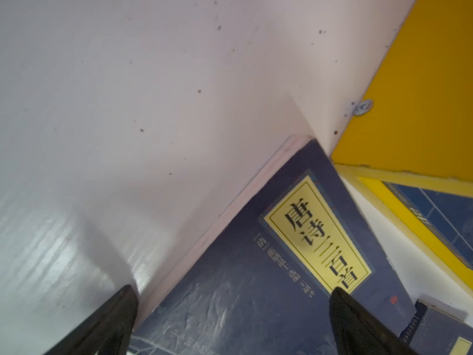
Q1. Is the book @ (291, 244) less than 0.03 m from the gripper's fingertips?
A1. no

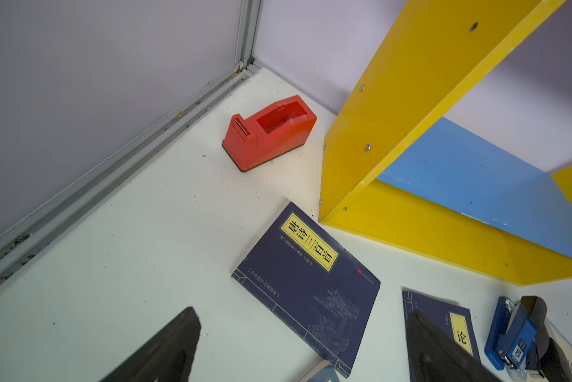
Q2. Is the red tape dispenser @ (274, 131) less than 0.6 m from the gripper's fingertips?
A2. yes

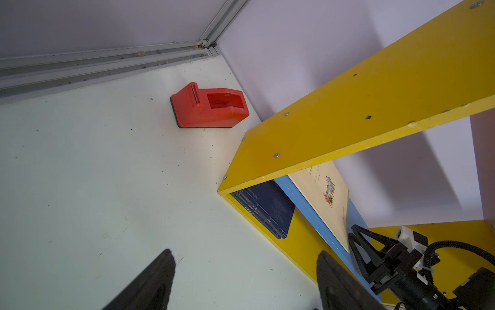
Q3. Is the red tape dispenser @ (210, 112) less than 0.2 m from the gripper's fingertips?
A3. no

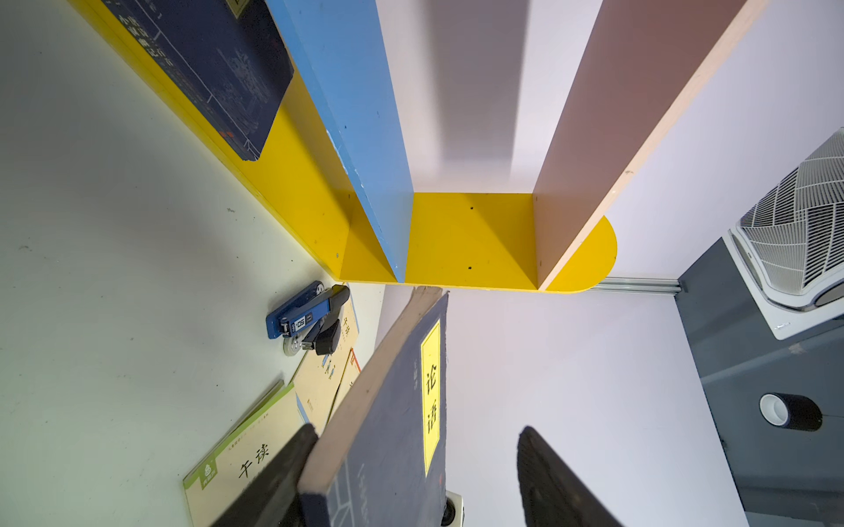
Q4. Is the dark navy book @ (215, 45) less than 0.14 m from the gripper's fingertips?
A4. no

